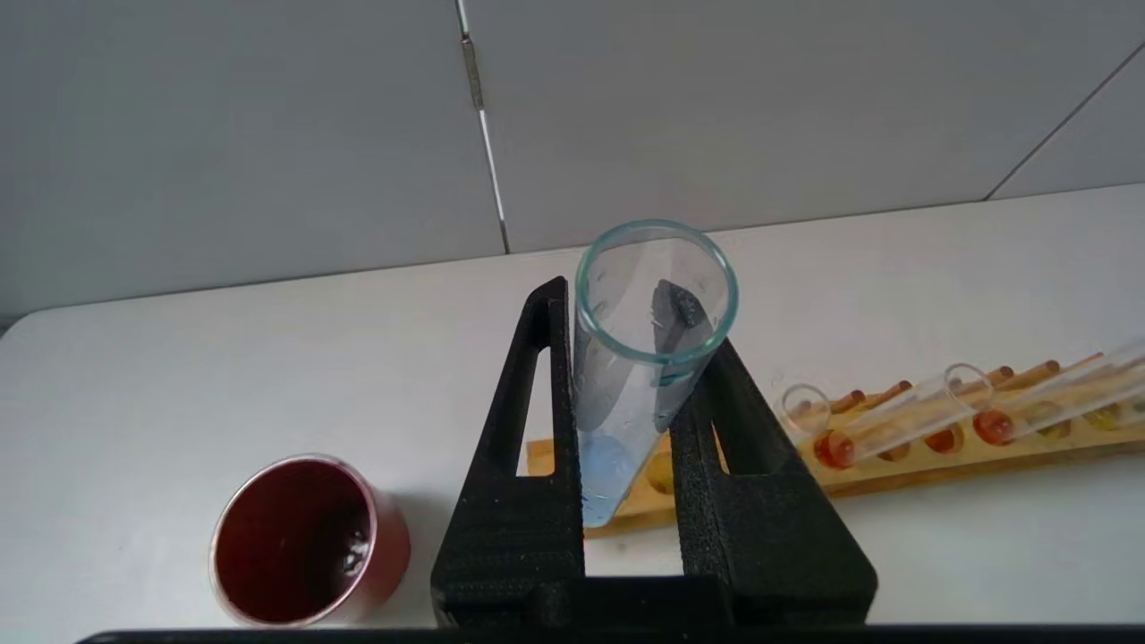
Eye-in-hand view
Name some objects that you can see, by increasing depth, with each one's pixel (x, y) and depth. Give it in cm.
- wooden test tube rack: [954, 453]; 30.4 cm
- red metal cup: [306, 540]; 35.7 cm

